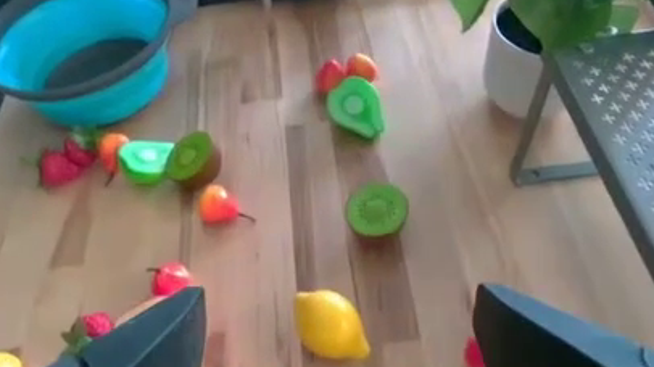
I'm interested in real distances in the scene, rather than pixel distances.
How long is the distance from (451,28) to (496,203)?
0.236 m

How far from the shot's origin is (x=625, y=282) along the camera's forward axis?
39.4cm

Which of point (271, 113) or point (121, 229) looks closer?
point (121, 229)

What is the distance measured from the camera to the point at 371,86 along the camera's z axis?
19.56 inches

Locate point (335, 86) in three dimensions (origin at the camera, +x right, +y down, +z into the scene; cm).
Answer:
(0.8, -9.6, 52.2)

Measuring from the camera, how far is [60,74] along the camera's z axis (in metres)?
0.578

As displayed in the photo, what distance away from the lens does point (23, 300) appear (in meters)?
0.416

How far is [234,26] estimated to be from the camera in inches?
24.40

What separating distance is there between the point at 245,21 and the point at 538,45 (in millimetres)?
332

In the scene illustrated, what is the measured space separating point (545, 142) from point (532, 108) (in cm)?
9.6

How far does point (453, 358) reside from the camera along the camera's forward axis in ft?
1.204

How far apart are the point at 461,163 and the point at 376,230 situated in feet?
0.403

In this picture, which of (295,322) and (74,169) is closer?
(295,322)

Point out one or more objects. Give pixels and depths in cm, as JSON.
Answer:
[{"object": "lemon", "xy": [331, 324], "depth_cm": 35.0}, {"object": "bowl", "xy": [79, 41], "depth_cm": 59.2}]

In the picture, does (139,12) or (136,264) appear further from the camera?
(139,12)

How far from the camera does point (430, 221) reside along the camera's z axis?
438mm

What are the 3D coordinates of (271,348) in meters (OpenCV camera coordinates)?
(-0.041, 0.123, 0.379)

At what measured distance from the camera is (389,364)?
36.7 centimetres
